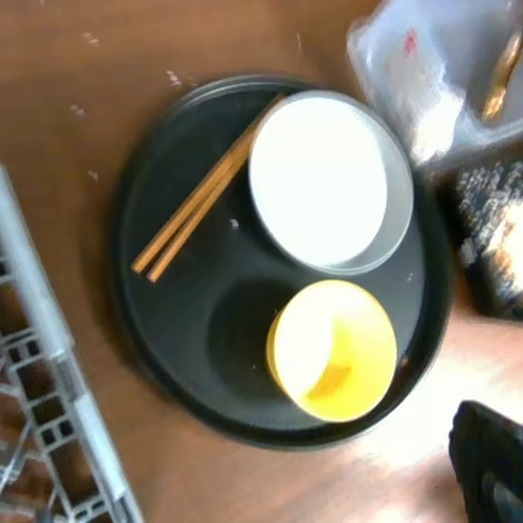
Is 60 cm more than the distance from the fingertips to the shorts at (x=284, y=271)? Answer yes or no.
Shorts not visible.

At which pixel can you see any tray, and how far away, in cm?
(x=169, y=334), 41.7 cm

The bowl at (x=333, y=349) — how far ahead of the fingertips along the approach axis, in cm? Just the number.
30.9

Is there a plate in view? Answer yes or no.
Yes.

